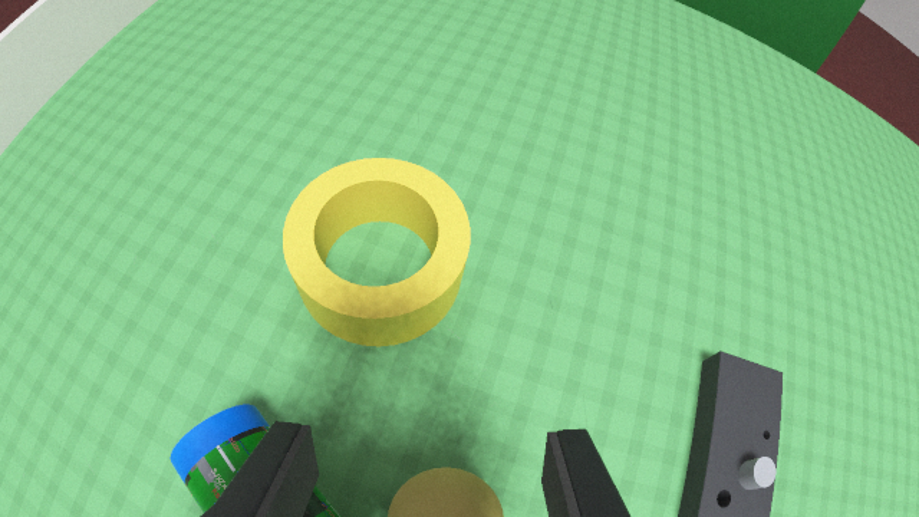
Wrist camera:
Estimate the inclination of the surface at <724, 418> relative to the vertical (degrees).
90
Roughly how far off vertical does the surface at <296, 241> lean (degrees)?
90
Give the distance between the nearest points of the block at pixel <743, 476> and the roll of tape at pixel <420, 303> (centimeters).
18.8
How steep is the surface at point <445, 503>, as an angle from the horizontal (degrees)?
22
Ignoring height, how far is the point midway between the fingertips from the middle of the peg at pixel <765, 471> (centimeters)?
21.7
